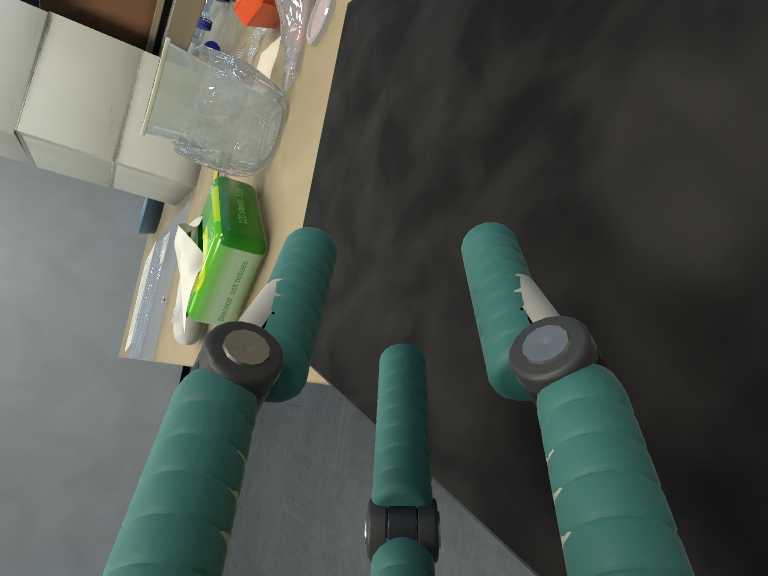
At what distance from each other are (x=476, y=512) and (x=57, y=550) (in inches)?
188.93

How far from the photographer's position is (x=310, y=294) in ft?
0.354

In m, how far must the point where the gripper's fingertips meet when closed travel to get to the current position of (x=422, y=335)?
0.078

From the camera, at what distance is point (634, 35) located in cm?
13.8

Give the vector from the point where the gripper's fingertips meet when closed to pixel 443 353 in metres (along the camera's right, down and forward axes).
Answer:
(0.018, 0.018, 0.062)

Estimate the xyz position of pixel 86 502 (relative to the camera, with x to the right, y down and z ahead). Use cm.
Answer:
(-229.1, 165.2, 394.8)

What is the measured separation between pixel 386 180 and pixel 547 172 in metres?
0.109

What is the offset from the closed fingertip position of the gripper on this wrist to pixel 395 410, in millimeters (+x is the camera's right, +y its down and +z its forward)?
(-1, 24, 1)

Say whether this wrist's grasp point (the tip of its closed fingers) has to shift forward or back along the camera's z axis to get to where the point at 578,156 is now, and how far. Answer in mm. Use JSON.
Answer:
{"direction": "forward", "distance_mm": 19}

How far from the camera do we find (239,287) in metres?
0.460

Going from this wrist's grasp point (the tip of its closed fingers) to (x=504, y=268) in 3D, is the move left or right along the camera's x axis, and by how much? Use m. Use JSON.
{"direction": "right", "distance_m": 0.021}

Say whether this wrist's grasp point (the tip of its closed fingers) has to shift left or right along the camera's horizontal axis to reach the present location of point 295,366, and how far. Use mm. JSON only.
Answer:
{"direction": "left", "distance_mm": 20}

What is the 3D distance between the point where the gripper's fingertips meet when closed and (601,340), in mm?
53

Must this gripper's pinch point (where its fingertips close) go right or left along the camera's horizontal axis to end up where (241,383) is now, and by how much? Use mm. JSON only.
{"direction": "left", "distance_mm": 27}

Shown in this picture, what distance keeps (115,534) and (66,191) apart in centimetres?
274.2

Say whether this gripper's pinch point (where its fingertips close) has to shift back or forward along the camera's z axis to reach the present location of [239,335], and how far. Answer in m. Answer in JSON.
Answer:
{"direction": "back", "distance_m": 0.042}

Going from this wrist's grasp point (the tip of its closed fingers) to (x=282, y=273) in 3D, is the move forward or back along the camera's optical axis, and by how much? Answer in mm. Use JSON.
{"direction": "back", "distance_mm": 18}

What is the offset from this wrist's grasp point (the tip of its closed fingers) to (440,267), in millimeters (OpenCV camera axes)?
(18, -15, 72)

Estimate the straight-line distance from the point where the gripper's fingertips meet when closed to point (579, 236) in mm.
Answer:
57

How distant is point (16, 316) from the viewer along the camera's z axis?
384.7 centimetres
